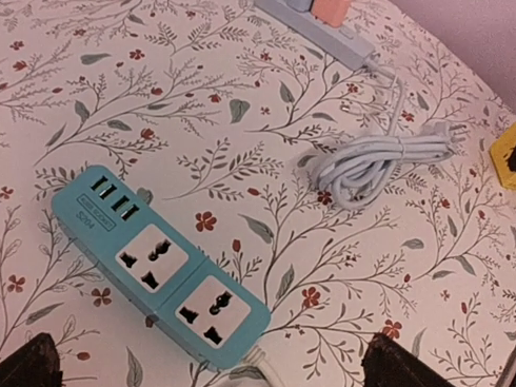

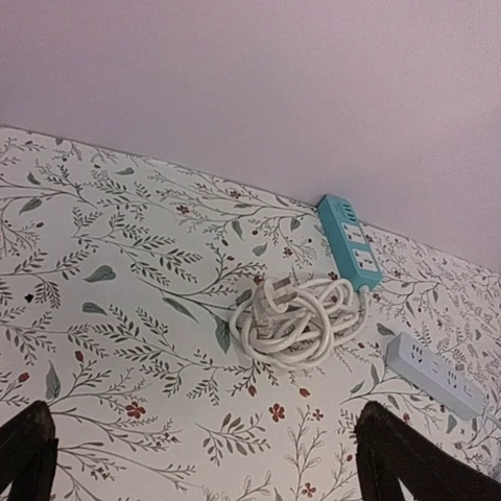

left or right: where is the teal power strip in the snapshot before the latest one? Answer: left
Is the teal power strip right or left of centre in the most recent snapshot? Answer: right
